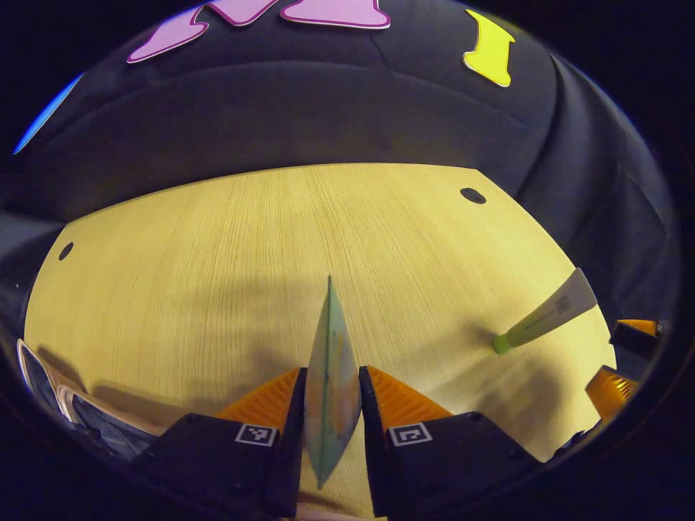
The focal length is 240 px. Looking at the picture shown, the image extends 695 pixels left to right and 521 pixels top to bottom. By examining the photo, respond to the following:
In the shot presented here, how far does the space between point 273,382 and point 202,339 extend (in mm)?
122

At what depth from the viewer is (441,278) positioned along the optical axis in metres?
0.256

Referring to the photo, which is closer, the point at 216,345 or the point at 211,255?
the point at 216,345

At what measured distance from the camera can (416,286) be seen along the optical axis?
0.247m

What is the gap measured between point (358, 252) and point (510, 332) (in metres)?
0.205

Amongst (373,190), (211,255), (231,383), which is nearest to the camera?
(231,383)

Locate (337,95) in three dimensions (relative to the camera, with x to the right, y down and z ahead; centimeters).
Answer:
(-1.1, -29.4, 27.7)

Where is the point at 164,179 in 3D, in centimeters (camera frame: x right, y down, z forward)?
(-34.2, -17.8, 31.2)

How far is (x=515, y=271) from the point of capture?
0.911 feet

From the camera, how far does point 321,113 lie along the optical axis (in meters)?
0.301

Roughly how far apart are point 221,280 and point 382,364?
0.193 m

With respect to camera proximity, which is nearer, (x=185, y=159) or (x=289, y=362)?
(x=289, y=362)

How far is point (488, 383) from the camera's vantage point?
0.573ft

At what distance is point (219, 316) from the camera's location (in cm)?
19.9

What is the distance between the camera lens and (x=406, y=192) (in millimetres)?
370

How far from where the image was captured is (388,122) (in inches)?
13.27

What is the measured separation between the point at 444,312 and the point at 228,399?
0.233 meters

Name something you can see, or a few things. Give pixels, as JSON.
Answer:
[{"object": "green tube", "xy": [330, 368]}]
